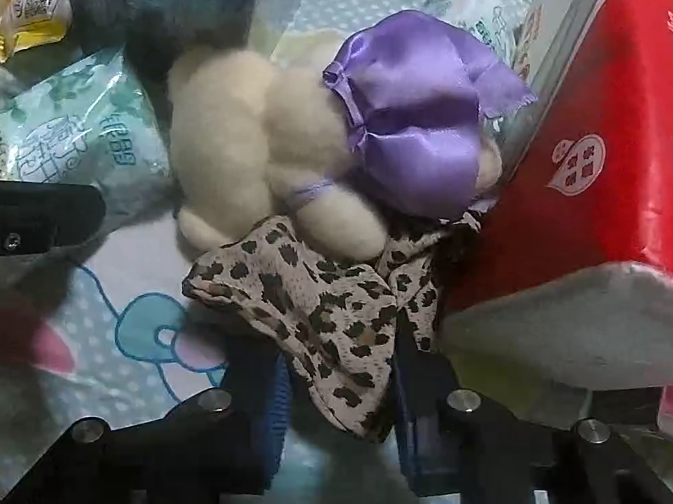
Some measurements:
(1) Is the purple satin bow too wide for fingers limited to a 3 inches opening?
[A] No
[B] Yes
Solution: A
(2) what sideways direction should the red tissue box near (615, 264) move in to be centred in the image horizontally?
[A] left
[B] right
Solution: A
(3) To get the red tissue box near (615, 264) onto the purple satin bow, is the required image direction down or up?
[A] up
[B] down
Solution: A
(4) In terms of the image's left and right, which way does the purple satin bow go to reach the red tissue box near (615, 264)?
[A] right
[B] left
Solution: A
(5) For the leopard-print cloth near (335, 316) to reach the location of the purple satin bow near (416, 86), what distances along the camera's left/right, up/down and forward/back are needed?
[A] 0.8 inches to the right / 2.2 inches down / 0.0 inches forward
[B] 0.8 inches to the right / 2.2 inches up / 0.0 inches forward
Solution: B
